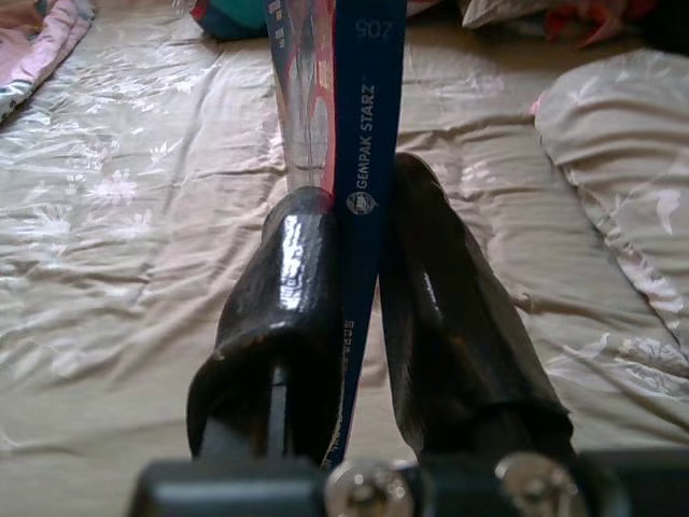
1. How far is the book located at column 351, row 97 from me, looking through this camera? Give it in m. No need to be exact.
0.07m
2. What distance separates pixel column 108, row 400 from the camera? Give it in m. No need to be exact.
0.42m
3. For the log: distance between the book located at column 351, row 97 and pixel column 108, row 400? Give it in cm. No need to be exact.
45cm
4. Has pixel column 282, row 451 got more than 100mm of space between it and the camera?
no
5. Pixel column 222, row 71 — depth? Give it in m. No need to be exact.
0.91m
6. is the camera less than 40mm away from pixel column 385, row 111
no
